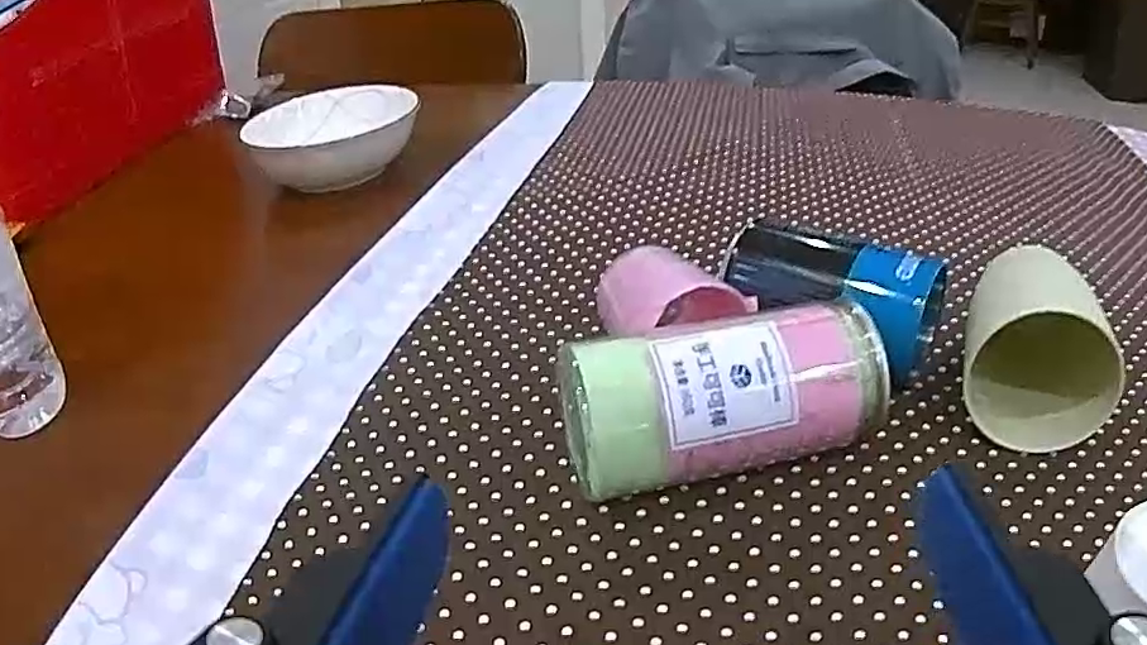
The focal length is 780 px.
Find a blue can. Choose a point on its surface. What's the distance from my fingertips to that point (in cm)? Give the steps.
Where the fingertips would meet: pixel (678, 483), depth ≈ 13.1 cm
Blue can: pixel (783, 267), depth ≈ 39.1 cm
Forward = object depth − fingertip depth = 39.1 − 13.1 = 26.0 cm
Right of the fingertips ≈ 5.2 cm
Down from the fingertips ≈ -4.1 cm
Total distance = √(forward² + right² + down²) = √(26.0² + 5.2² + (-4.1)²) = 26.8 cm
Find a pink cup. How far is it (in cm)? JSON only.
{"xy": [649, 290], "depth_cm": 38.0}
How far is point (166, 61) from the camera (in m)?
0.759
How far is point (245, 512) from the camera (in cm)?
30.3
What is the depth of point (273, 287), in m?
0.479
